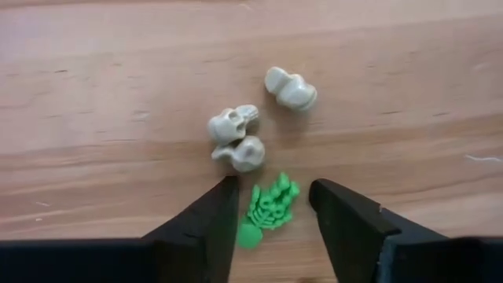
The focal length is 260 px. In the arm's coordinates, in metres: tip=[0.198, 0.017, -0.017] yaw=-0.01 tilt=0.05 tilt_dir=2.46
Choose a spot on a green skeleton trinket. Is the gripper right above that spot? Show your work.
Green skeleton trinket: pixel (269, 207)
Going straight down, the gripper lands at: (280, 184)
Offset right in the picture ≈ -0.005 m
Offset up in the picture ≈ -0.005 m
Picture right, in the arm's axes = (cos(yaw), sin(yaw)) = (cos(-0.01), sin(-0.01)) = (1.000, -0.010)
Picture up, in the arm's axes = (-sin(yaw), cos(yaw)) = (0.010, 1.000)
Move = offset right × picture right + offset up × picture up = -0.005 × (1.000, -0.010) + (-0.005) × (0.010, 1.000) = (-0.005, -0.005) m
Goal = tip + move = (0.198, 0.017) + (-0.005, -0.005) = (0.193, 0.012) m
Distance to move = √((-0.005)² + (-0.005)²) = 0.007 m
Lined up (within 0.02 m)? 0.007 < 0.02, so yes
